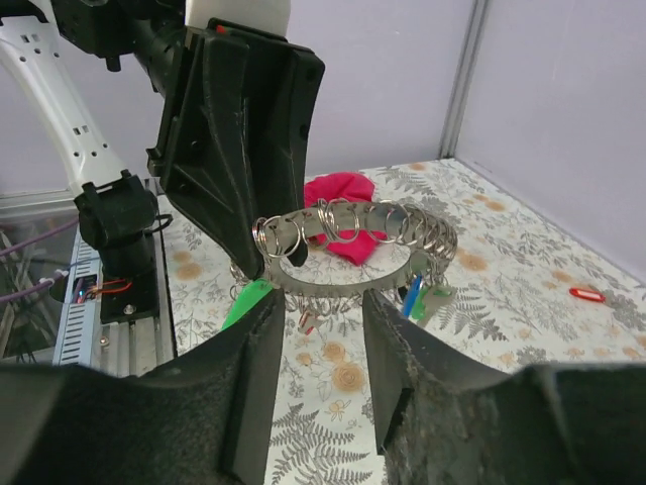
the spot at (474, 367) depth value = 3.0 inches
distance from camera to the spot at (1, 190) = 28.6 inches
distance from camera to the spot at (46, 289) = 21.4 inches
viewer distance to the spot at (337, 189) = 27.1 inches
est. distance the spot at (46, 289) to the spot at (215, 250) = 9.3 inches
the spot at (215, 250) observed depth = 25.2 inches
far object the spot at (442, 320) vs the spot at (23, 126) = the spot at (23, 126)
